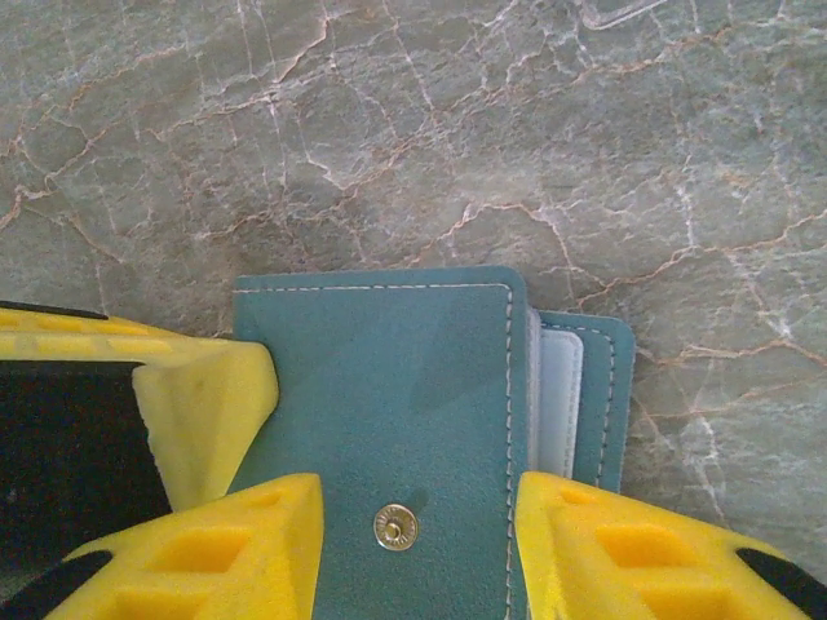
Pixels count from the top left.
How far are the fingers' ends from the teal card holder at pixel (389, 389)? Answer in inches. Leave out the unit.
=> 0.8
